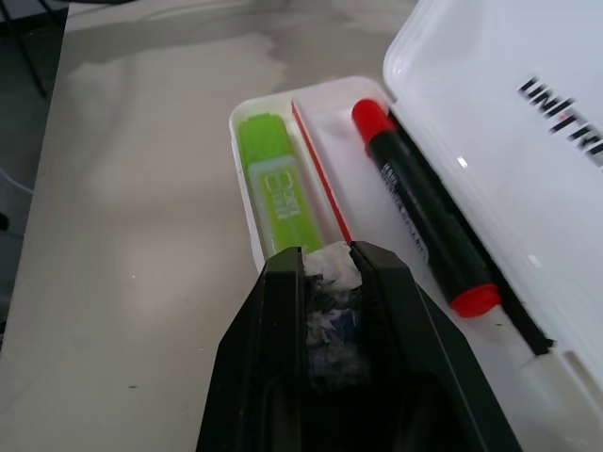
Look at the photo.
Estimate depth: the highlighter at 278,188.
Roughly 174 millimetres
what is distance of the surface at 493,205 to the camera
Roughly 151 millimetres
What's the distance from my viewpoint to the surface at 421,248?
Roughly 157 millimetres
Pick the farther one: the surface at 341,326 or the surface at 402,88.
The surface at 402,88
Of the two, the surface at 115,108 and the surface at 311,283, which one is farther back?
The surface at 115,108
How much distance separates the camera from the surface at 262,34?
Roughly 289 millimetres
